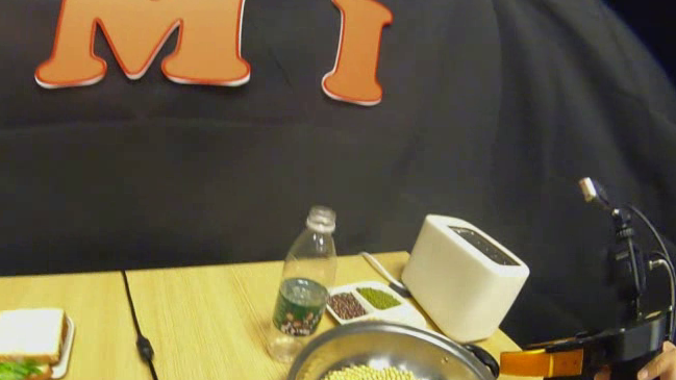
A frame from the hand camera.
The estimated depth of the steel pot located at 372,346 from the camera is thirty-nine centimetres.
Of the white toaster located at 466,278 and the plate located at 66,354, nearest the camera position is the plate.
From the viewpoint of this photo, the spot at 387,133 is eighty-one centimetres away.
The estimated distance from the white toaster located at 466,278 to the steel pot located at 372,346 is twenty-three centimetres.
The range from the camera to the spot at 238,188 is sixty-four centimetres.
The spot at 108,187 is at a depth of forty-nine centimetres.
